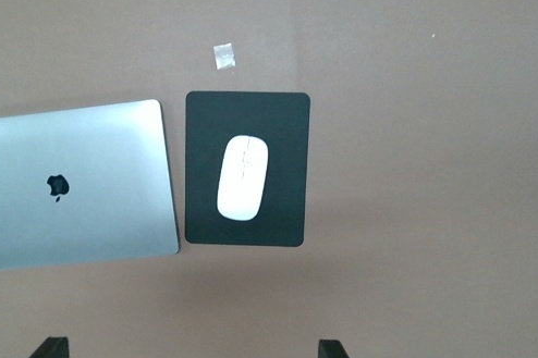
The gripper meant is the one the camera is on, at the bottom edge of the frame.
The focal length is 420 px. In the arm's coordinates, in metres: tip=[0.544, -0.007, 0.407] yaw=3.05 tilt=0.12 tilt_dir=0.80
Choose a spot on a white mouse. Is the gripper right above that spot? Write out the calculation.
White mouse: at (244, 176)
Where the gripper would land: (235, 181)
Gap right in the picture ≈ 0.011 m
Gap up in the picture ≈ 0.006 m
Picture right, in the arm's axes = (cos(yaw), sin(yaw)) = (cos(3.05), sin(3.05)) = (-0.996, 0.091)
Picture up, in the arm's axes = (-sin(yaw), cos(yaw)) = (-0.091, -0.996)
Move = gap right × picture right + gap up × picture up = 0.011 × (-0.996, 0.091) + 0.006 × (-0.091, -0.996) = (-0.012, -0.005) m
New position = tip + move = (0.544, -0.007) + (-0.012, -0.005) = (0.532, -0.012) m
Distance to move = √((-0.012)² + (-0.005)²) = 0.013 m
Lined up (within 0.02 m)? 0.013 < 0.02, so yes
